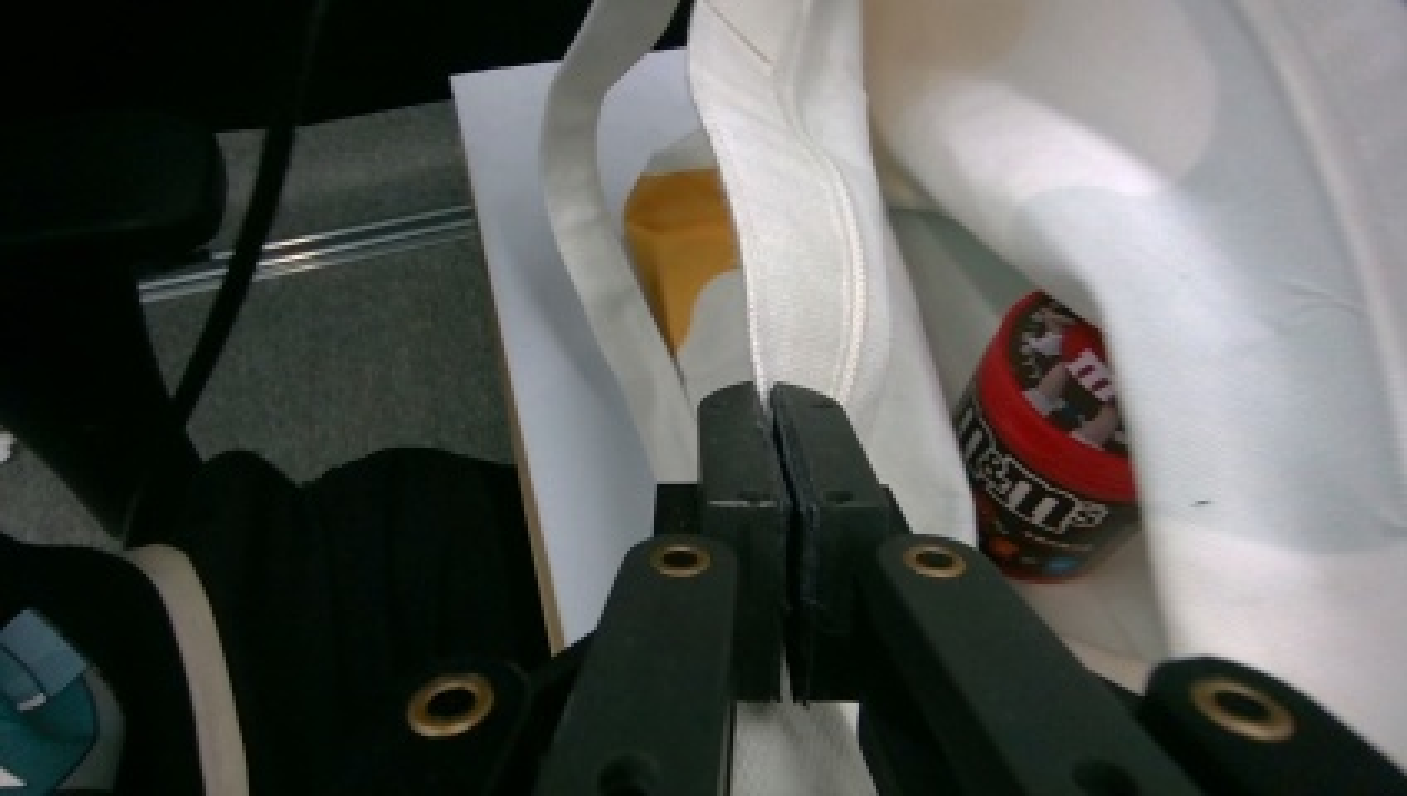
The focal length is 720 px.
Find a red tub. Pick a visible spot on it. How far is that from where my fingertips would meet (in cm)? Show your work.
Where the fingertips would meet: at (759, 439), depth ~ 11.2 cm
Red tub: at (1050, 442), depth ~ 18.5 cm
Ahead = object depth - fingertip depth = 18.5 - 11.2 = 7.3 cm
Right of the fingertips ~ 8.1 cm
Down from the fingertips ~ 0.5 cm
Total distance = sqrt(ahead**2 + right**2 + down**2) = sqrt(7.3**2 + 8.1**2 + 0.5**2) = 10.9 cm
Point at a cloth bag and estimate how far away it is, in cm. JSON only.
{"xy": [1262, 217], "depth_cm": 16.2}
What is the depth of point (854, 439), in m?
0.093
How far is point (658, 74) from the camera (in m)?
0.408
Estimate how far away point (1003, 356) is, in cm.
19.8
